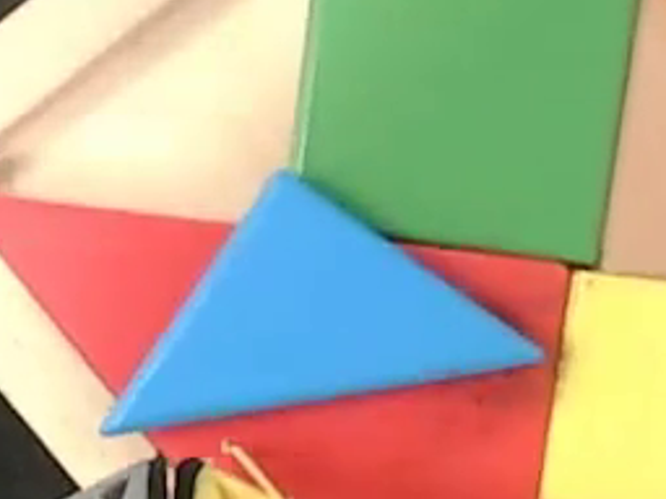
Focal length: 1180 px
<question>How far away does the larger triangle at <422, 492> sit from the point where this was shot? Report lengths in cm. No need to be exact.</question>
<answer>14 centimetres</answer>
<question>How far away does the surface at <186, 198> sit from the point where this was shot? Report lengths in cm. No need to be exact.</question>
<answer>14 centimetres</answer>
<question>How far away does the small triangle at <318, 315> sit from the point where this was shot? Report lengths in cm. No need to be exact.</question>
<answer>13 centimetres</answer>
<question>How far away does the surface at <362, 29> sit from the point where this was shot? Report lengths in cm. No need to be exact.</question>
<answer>13 centimetres</answer>
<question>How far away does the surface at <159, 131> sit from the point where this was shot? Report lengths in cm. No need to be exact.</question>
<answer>14 centimetres</answer>
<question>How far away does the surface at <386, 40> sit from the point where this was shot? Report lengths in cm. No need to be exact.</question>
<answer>13 centimetres</answer>
